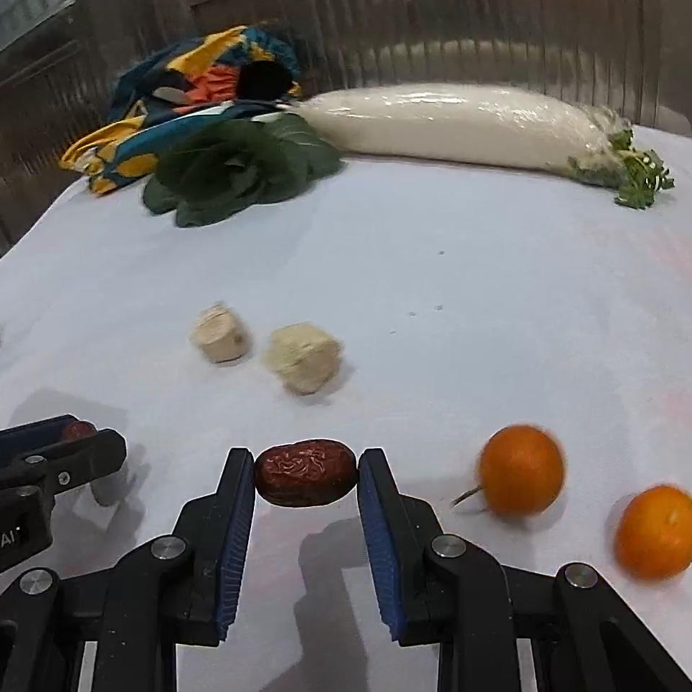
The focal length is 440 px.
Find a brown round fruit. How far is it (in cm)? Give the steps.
Pixel: (315, 471)
Edge pixels: (302, 441), (309, 505)
Size in pixels = √((309 − 302)² + (505 − 441)²) = 64 px
Real size ≈ 1.8 cm
Depth = focal length × real size ÷ size in pixels = 440 × 1.8 ÷ 64 = 12.4 cm
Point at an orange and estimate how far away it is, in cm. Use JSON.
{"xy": [518, 465], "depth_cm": 12.4}
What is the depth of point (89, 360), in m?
0.256
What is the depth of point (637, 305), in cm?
19.0
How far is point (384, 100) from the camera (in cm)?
33.3
